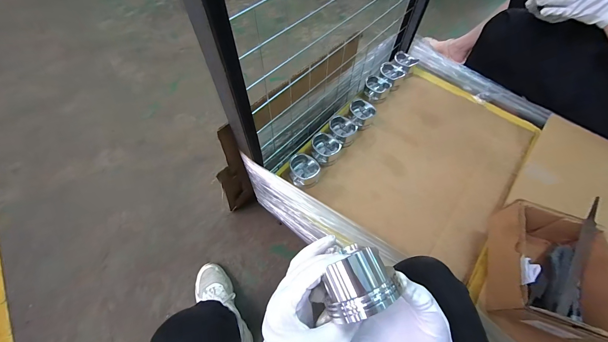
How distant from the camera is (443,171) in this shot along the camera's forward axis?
26.63 inches

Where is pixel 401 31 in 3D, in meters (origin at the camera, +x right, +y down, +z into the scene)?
(0.308, -0.440, 0.827)

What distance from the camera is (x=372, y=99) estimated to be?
79.7 cm

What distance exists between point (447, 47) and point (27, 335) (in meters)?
1.808

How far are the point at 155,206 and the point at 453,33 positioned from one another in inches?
67.20

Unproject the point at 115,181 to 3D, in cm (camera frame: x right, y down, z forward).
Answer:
(-65.6, 3.8, 91.4)

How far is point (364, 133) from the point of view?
74.5cm

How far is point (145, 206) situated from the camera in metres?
0.879

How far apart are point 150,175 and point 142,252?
274 mm

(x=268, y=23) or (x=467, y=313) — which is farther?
(x=268, y=23)

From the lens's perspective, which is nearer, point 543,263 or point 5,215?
point 543,263

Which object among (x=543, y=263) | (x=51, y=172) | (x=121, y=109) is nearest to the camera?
(x=543, y=263)

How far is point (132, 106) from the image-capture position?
1124 millimetres

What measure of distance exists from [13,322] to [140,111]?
0.784 m

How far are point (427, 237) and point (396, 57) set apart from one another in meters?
0.575

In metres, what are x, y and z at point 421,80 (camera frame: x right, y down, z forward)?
(0.373, -0.287, 0.833)

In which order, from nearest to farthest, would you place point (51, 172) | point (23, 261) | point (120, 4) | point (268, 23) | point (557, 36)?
point (557, 36)
point (23, 261)
point (51, 172)
point (268, 23)
point (120, 4)

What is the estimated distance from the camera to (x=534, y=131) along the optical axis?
2.415 ft

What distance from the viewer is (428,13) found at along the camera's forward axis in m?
1.403

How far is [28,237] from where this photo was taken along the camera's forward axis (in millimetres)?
860

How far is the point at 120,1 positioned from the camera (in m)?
1.938

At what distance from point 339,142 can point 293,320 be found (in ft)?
1.643
